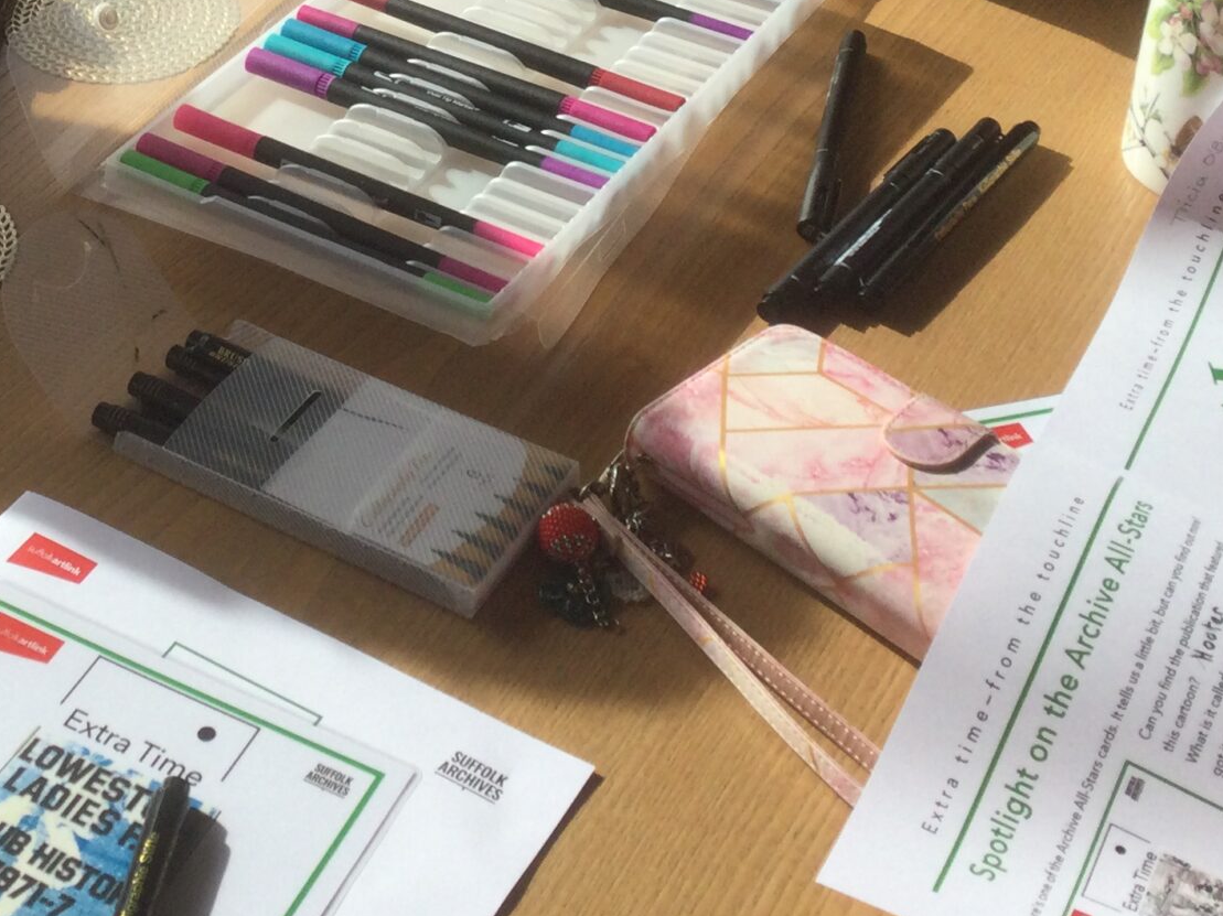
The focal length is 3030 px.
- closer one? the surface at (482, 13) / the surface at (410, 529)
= surface at (410, 529)
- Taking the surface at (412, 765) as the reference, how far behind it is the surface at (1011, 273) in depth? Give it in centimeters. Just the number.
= 15.1
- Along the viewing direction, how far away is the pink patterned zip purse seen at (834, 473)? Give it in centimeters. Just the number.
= 85.0
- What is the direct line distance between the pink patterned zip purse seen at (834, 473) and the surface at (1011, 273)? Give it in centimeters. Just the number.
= 12.6
